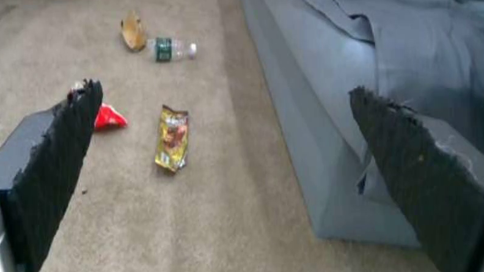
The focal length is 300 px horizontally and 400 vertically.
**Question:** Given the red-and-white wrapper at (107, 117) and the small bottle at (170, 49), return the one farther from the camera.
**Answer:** That's the small bottle.

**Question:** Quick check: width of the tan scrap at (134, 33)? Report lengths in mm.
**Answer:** It measures about 90 mm.

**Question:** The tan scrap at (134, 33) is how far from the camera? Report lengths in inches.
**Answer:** The depth is 45.2 in.

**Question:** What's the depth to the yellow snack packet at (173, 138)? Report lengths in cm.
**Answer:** The yellow snack packet at (173, 138) sits about 76.3 cm away.

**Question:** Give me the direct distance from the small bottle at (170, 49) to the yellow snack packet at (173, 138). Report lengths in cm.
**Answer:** About 37.1 cm.

